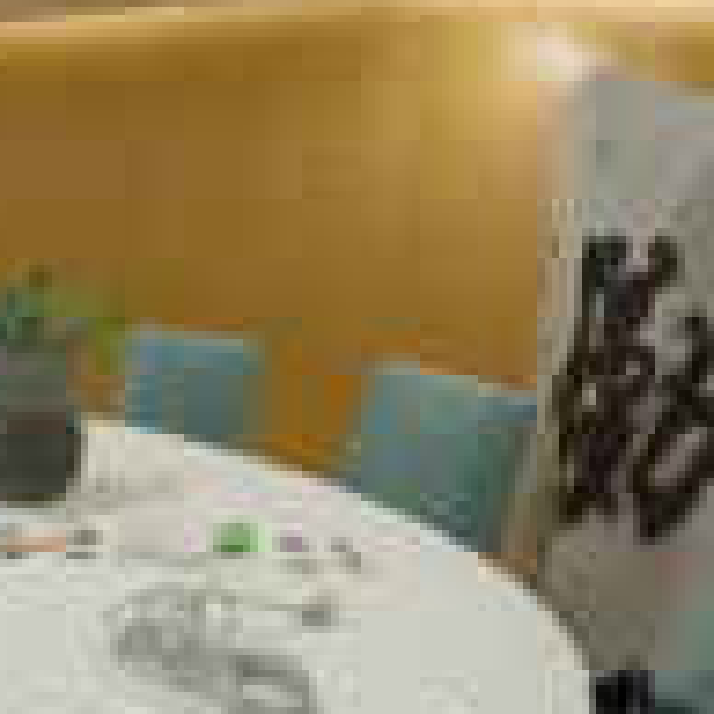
<question>Compute the depth of the plant at (x=33, y=401) in camera coordinates.
a. 3.1 ft
b. 1.8 ft
c. 5.4 ft
d. 1.0 ft</question>
<answer>a</answer>
<question>Need depth of the spot at pixel (x=253, y=172) from the camera.
a. 22.2 ft
b. 4.7 ft
c. 10.2 ft
d. 2.1 ft</question>
<answer>c</answer>
<question>Camera distance of the spot at pixel (x=511, y=261)?
a. 14.8 ft
b. 40.7 ft
c. 9.0 ft
d. 24.6 ft</question>
<answer>c</answer>
<question>I need to know which of the spot at pixel (x=651, y=253) and the spot at pixel (x=209, y=246) is farther from the camera.
a. the spot at pixel (x=209, y=246)
b. the spot at pixel (x=651, y=253)</question>
<answer>a</answer>
<question>How long would a straight line from the plant at (x=33, y=401) to the spot at pixel (x=592, y=445) be?
a. 8.8 ft
b. 0.9 ft
c. 2.0 ft
d. 4.2 ft</question>
<answer>d</answer>
<question>camera to the spot at pixel (x=592, y=445) distance pls
a. 7.5 ft
b. 5.1 ft</question>
<answer>b</answer>
